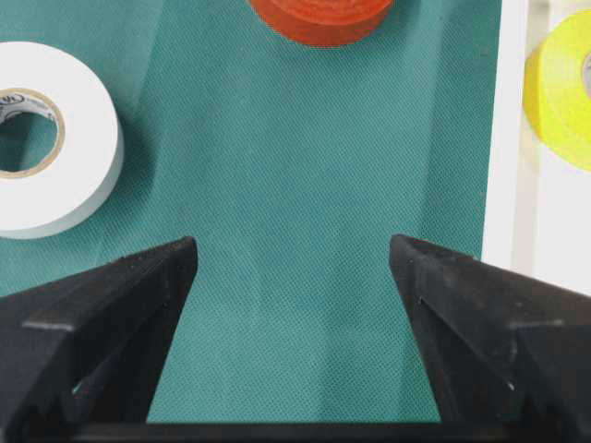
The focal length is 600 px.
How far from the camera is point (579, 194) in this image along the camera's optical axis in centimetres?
27.4

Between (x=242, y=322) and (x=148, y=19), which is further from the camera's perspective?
(x=148, y=19)

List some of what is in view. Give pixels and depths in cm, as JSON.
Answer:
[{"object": "white tape roll", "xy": [37, 138], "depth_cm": 24.9}]

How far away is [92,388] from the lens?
121 millimetres

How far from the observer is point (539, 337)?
83 mm

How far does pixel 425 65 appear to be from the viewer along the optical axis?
0.921ft

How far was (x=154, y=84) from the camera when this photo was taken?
0.26 m

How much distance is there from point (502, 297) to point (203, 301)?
0.533ft

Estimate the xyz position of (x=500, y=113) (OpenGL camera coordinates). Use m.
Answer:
(0.081, 0.046, -0.234)

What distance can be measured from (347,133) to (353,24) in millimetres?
47

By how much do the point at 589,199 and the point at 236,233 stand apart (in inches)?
6.35

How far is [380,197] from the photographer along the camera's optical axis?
264 mm

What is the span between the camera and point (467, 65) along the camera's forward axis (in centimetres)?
28.3

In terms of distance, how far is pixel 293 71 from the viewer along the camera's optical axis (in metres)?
0.27

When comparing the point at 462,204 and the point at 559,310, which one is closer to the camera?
the point at 559,310

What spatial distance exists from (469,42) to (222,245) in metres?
0.15

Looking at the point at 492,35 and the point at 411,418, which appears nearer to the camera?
the point at 411,418

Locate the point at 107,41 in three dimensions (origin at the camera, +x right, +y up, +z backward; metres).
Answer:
(-0.081, 0.083, -0.262)
